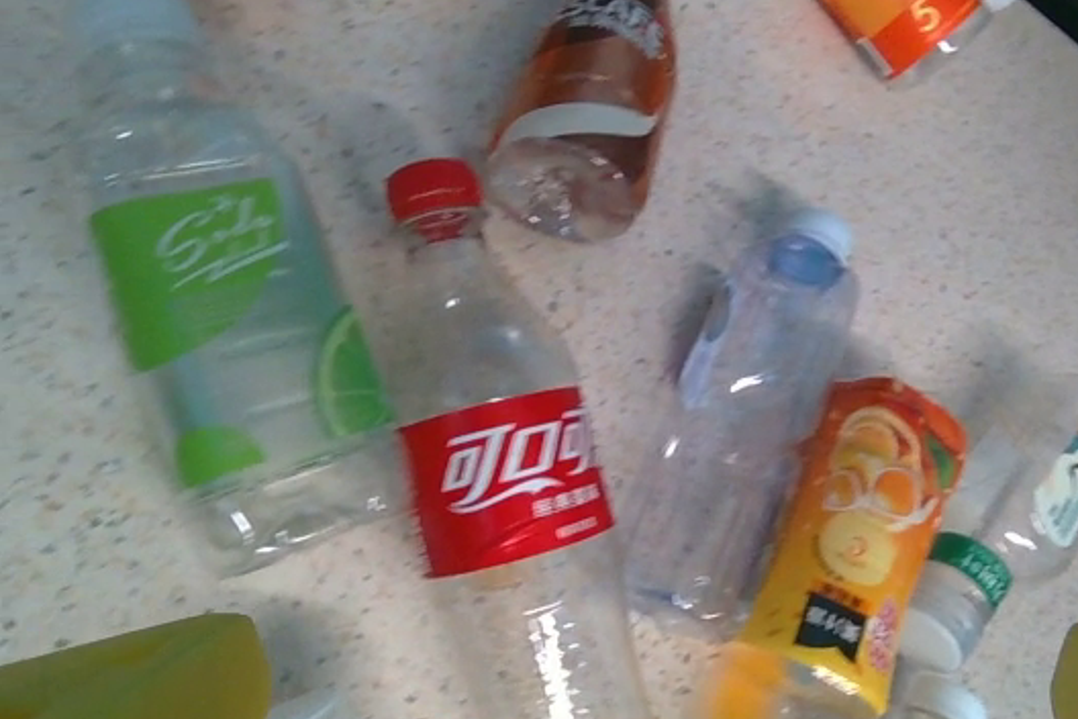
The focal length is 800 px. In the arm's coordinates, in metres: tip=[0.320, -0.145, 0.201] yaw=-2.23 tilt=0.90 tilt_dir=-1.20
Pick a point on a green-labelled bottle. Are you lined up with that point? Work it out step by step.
Green-labelled bottle: pixel (229, 370)
Where the gripper would land if lowered vertically: (330, 607)
Offset right in the picture ≈ -0.041 m
Offset up in the picture ≈ 0.058 m
Picture right, in the arm's axes = (cos(yaw), sin(yaw)) = (cos(-2.23), sin(-2.23)) = (-0.612, -0.790)
Picture up, in the arm's axes = (-sin(yaw), cos(yaw)) = (0.790, -0.612)
Move = offset right × picture right + offset up × picture up = -0.041 × (-0.612, -0.790) + 0.058 × (0.790, -0.612) = (0.071, -0.003) m
Goal = tip + move = (0.320, -0.145) + (0.071, -0.003) = (0.391, -0.148) m
Distance to move = √(0.071² + (-0.003)²) = 0.071 m
Lined up (within 0.02 m)? 0.071 ≥ 0.02, so no
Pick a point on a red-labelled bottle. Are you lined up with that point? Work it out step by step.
Red-labelled bottle: pixel (495, 493)
Where the gripper would land if lowered vertically: (330, 607)
Offset right in the picture ≈ 0.029 m
Offset up in the picture ≈ 0.033 m
Picture right, in the arm's axes = (cos(yaw), sin(yaw)) = (cos(-2.23), sin(-2.23)) = (-0.612, -0.790)
Picture up, in the arm's axes = (-sin(yaw), cos(yaw)) = (0.790, -0.612)
Move = offset right × picture right + offset up × picture up = 0.029 × (-0.612, -0.790) + 0.033 × (0.790, -0.612) = (0.008, -0.043) m
Goal = tip + move = (0.320, -0.145) + (0.008, -0.043) = (0.328, -0.188) m
Distance to move = √(0.008² + (-0.043)²) = 0.044 m
Lined up (within 0.02 m)? 0.044 ≥ 0.02, so no
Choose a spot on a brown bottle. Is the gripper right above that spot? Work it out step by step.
Brown bottle: pixel (597, 84)
Where the gripper would land if lowered vertically: (330, 607)
Offset right in the picture ≈ 0.055 m
Offset up in the picture ≈ 0.169 m
Picture right, in the arm's axes = (cos(yaw), sin(yaw)) = (cos(-2.23), sin(-2.23)) = (-0.612, -0.790)
Picture up, in the arm's axes = (-sin(yaw), cos(yaw)) = (0.790, -0.612)
Move = offset right × picture right + offset up × picture up = 0.055 × (-0.612, -0.790) + 0.169 × (0.790, -0.612) = (0.100, -0.147) m
Goal = tip + move = (0.320, -0.145) + (0.100, -0.147) = (0.420, -0.292) m
Distance to move = √(0.100² + (-0.147)²) = 0.178 m
Lined up (within 0.02 m)? 0.178 ≥ 0.02, so no
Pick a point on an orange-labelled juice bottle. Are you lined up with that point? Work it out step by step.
Orange-labelled juice bottle: pixel (852, 534)
Where the gripper would land if lowered vertically: (330, 607)
Offset right in the picture ≈ 0.170 m
Offset up in the picture ≈ 0.027 m
Picture right, in the arm's axes = (cos(yaw), sin(yaw)) = (cos(-2.23), sin(-2.23)) = (-0.612, -0.790)
Picture up, in the arm's axes = (-sin(yaw), cos(yaw)) = (0.790, -0.612)
Move = offset right × picture right + offset up × picture up = 0.170 × (-0.612, -0.790) + 0.027 × (0.790, -0.612) = (-0.083, -0.151) m
Goal = tip + move = (0.320, -0.145) + (-0.083, -0.151) = (0.237, -0.296) m
Distance to move = √((-0.083)² + (-0.151)²) = 0.172 m
Lined up (within 0.02 m)? 0.172 ≥ 0.02, so no
